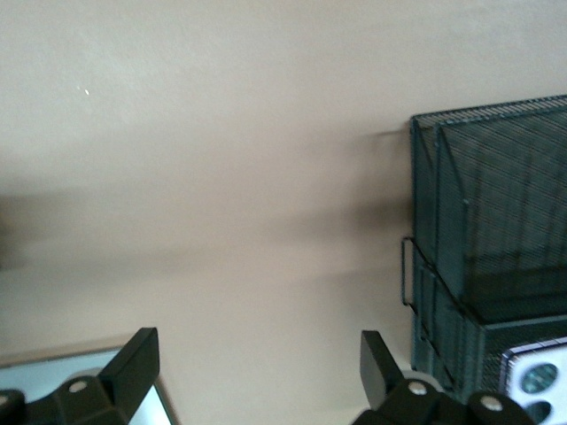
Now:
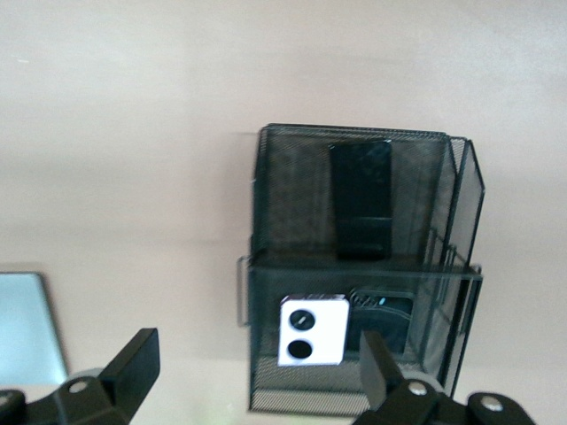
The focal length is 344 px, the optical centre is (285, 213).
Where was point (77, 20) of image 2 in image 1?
[149, 22]
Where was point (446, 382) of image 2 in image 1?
out of view
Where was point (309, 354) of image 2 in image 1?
[547, 416]
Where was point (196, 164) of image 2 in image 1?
[320, 183]
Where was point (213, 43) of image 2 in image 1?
[332, 20]
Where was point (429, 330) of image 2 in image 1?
out of view
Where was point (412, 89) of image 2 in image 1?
out of view
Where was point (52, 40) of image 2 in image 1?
[120, 55]
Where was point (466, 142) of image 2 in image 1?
out of view
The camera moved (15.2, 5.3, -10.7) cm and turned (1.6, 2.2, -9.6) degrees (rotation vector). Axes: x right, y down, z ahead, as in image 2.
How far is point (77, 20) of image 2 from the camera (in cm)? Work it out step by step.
Match in image 1: (149, 22)
Lens distortion: small
Corrected for the turn = (149, 22) rotated by (-1.6, -2.2, 9.6) degrees = (169, 11)
Shift in x = 169 - 77 = 92 px
Pixels from centre = 169 - 285 = -116 px
Depth = (focal length * move right - pixels from centre * move ahead) / shift = (344 * 15.2 - (-116) * (-10.7)) / 92 = (5228.8 - 1241.2) / 92 = 3987.6 / 92 = 43.3 cm
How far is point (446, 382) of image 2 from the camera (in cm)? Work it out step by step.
Match in image 1: out of view, so can't triangulate
Depth ≈ 41.6 cm
